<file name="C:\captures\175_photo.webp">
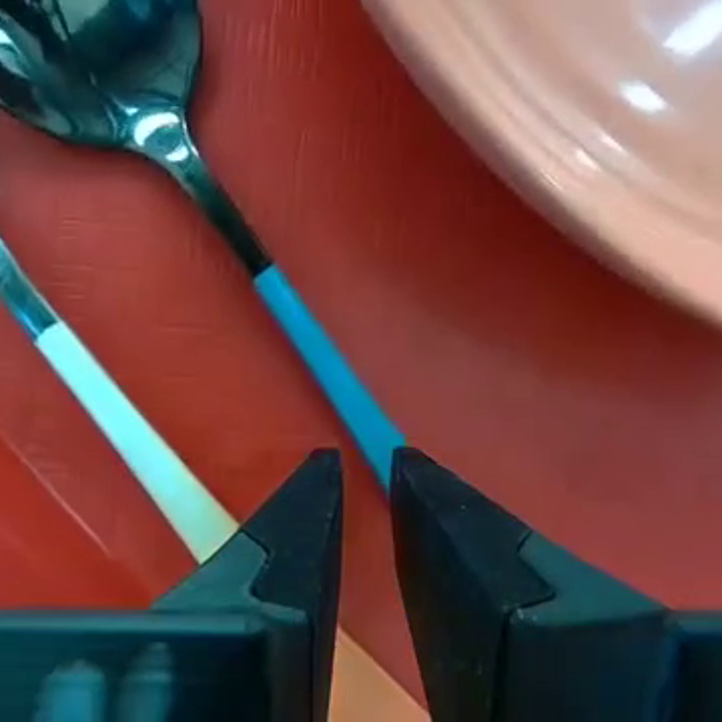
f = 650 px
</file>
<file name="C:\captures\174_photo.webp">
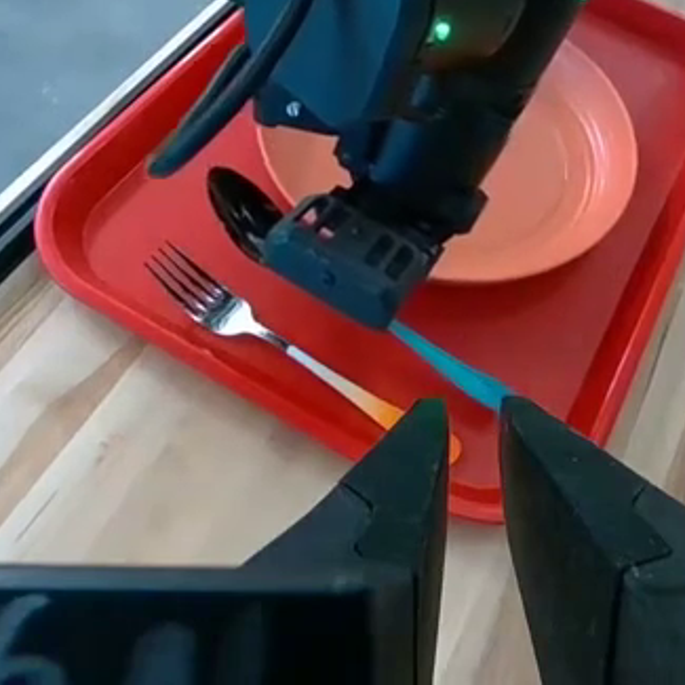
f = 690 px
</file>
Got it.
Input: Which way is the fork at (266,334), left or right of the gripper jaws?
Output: Left
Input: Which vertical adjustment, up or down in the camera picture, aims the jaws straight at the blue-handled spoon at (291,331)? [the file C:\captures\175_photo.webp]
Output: Up
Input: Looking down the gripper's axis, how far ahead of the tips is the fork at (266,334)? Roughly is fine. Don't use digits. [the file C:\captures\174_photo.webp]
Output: Twenty-seven centimetres
